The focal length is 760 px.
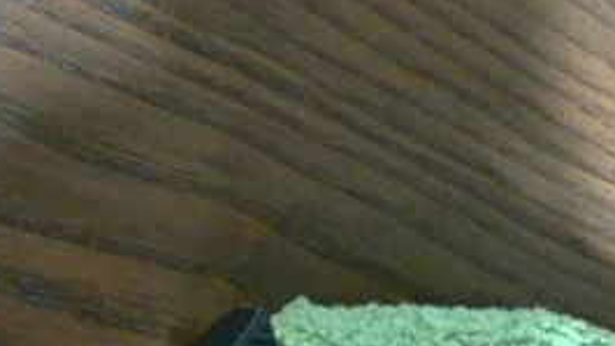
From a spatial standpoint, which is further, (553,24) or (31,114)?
(553,24)

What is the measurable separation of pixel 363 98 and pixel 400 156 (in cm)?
1.3

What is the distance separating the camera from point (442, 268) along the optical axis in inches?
5.74

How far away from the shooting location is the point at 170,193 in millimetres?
126

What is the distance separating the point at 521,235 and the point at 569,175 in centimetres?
1.8

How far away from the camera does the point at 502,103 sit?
0.488 feet

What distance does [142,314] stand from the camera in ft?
0.41

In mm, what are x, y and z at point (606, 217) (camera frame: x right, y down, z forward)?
(66, 10, 161)

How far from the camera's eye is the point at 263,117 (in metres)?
0.13

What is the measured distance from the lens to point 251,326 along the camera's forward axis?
94 mm

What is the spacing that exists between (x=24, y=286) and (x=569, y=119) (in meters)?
0.11

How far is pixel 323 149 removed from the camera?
0.442 feet

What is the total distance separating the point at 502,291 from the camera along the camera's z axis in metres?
0.15

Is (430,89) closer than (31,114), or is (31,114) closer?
(31,114)

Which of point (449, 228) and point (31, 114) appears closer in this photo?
point (31, 114)

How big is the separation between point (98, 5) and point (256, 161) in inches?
1.36

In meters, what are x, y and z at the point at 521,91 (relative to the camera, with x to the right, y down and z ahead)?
(0.044, -0.016, 0.150)

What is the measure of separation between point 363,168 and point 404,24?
2.8 cm

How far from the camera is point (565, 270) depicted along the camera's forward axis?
0.16 meters

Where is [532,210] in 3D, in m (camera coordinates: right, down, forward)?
(0.047, 0.008, 0.153)

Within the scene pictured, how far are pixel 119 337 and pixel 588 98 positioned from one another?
102 millimetres
